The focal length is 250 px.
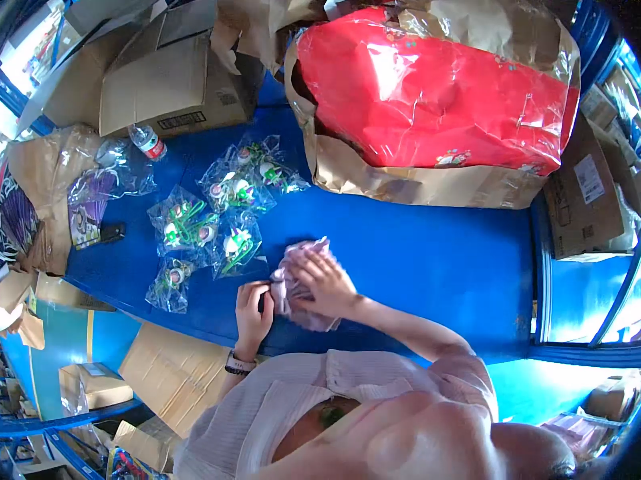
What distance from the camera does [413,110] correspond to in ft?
0.844

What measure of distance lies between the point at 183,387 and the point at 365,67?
0.989 m

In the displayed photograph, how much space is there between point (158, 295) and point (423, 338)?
54.1 cm

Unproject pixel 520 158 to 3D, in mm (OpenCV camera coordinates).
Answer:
(345, -137, 298)

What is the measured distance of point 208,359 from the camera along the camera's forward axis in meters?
0.736

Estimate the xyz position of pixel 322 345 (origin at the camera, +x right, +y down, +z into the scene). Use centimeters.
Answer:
(0.6, 19.3, 42.3)

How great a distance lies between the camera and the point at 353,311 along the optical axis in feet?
1.340

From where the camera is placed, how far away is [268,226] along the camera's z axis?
19.47 inches

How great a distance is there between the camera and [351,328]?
0.438 m

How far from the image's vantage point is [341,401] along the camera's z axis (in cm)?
21.7

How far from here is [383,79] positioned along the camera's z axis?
0.751 ft

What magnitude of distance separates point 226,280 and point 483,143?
531mm

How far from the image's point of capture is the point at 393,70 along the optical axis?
223mm

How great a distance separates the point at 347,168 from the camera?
430mm

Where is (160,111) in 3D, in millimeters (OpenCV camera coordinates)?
(-307, -253, 354)

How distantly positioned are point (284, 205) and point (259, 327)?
24.7 cm
